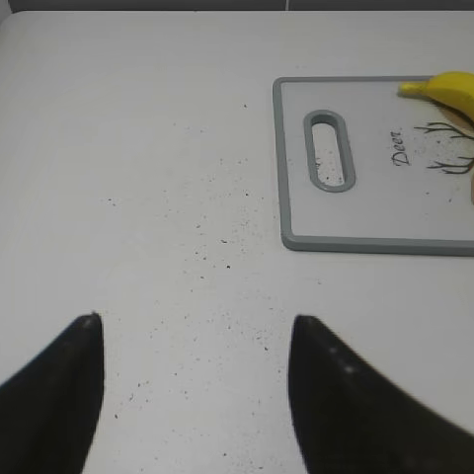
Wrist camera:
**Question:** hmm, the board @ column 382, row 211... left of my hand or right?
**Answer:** Right

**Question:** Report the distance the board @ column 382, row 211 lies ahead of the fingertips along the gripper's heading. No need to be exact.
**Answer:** About 28 centimetres

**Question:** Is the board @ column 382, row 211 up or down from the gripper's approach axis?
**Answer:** Down

